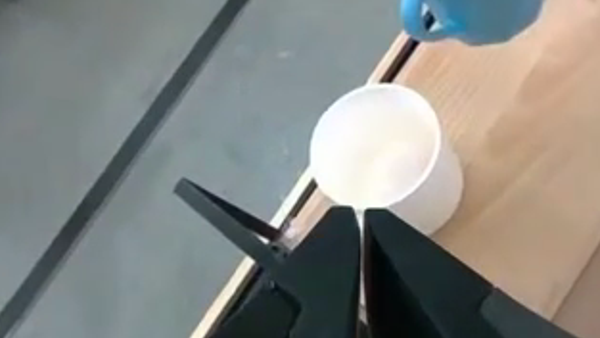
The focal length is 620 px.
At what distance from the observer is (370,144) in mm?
396

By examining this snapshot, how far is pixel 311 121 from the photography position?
1.601 meters

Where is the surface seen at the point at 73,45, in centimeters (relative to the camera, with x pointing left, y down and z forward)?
(81.0, -44.4, 219.6)

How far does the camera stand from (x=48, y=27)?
2.309 metres

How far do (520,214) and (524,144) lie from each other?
5.1 centimetres

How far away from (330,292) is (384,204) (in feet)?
1.001

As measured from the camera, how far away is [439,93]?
0.486 m

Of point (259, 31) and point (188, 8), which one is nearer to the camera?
point (259, 31)

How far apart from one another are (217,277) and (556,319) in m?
1.195

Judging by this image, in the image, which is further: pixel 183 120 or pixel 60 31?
pixel 60 31

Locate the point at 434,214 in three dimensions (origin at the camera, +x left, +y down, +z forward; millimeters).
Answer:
(-89, 29, 414)

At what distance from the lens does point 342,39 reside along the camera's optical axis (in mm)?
1667

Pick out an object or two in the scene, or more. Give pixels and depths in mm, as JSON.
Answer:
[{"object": "white cup", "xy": [384, 158], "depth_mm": 388}]

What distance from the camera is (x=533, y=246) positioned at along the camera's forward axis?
416mm

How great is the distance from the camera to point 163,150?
180.9 centimetres

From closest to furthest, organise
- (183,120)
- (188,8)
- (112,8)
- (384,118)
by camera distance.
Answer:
(384,118) < (183,120) < (188,8) < (112,8)

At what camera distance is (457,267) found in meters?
0.081

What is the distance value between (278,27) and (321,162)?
1.442 metres
